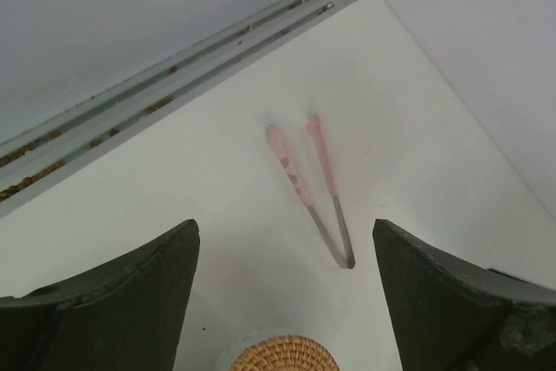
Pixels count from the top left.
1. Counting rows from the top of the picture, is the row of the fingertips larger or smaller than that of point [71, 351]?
smaller
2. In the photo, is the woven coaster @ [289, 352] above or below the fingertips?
below
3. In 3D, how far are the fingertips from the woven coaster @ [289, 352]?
140 millimeters
